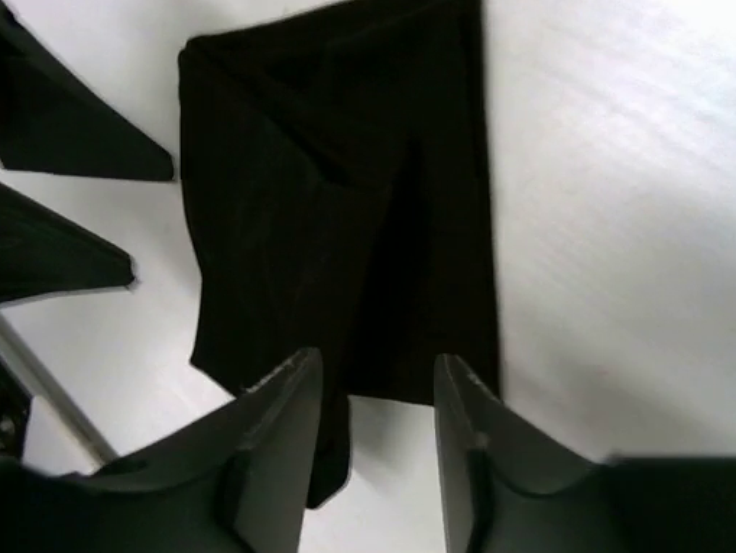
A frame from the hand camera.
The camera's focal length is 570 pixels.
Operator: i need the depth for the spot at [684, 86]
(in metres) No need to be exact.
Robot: about 0.19 metres
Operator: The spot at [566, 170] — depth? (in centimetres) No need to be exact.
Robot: about 22 centimetres
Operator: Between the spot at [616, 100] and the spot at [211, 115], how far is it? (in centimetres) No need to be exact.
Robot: about 20 centimetres
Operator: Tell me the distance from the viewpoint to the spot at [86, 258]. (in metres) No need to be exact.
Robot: about 0.23 metres
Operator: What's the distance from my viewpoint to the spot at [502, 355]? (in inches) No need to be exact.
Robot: about 10 inches
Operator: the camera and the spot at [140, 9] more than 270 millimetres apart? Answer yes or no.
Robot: yes
